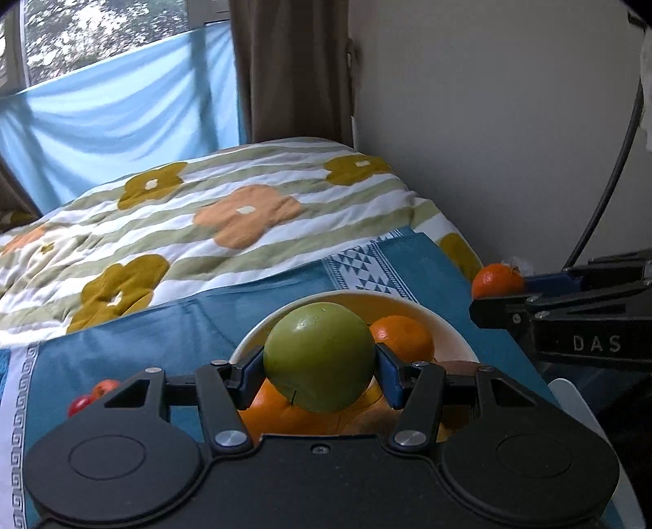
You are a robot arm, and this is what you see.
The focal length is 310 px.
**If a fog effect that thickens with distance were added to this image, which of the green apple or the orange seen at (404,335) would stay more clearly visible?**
the green apple

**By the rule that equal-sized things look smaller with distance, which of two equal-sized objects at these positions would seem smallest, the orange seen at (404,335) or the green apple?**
the orange

